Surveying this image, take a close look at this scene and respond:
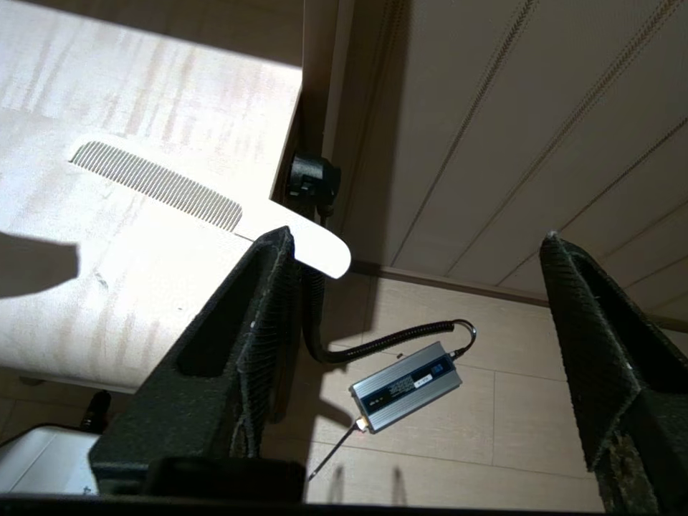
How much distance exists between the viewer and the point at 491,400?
3.664 feet

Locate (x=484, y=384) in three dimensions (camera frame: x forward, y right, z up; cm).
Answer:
(112.9, 34.9, -31.5)

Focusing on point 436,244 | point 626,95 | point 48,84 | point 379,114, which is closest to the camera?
point 48,84

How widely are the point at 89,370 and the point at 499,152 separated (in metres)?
0.610

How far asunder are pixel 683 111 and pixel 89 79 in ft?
2.082

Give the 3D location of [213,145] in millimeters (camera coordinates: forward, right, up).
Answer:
(287, -79, 68)

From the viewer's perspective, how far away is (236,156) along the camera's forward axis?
0.284 metres

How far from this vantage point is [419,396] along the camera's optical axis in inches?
42.00

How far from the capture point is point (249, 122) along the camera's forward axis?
296mm

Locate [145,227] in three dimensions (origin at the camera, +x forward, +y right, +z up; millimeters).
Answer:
(262, -108, 17)

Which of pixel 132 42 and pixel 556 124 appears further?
pixel 556 124

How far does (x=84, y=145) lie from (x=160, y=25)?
10.6 centimetres

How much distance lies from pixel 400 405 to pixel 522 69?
0.775 metres

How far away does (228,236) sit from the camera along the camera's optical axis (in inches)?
10.32

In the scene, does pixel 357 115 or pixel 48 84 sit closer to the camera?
pixel 48 84

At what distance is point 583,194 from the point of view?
0.740m

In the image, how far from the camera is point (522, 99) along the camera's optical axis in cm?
57.4

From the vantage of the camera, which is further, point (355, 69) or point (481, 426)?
point (481, 426)

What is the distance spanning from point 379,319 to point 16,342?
966mm

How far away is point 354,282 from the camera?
1189 millimetres

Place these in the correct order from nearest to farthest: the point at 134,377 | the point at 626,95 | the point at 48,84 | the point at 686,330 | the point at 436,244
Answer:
the point at 134,377 < the point at 48,84 < the point at 626,95 < the point at 436,244 < the point at 686,330

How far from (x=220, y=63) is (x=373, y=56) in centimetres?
28.8

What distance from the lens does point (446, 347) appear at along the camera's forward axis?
45.26 inches
